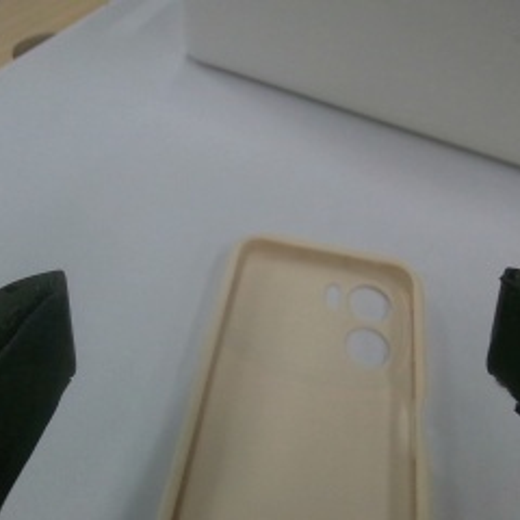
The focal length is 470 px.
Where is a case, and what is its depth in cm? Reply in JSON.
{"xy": [306, 399], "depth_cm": 17.2}
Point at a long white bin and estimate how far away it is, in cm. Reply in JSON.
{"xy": [469, 74], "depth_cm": 22.9}
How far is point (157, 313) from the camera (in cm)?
19.0
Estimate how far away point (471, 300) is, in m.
0.205
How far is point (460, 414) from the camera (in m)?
0.172
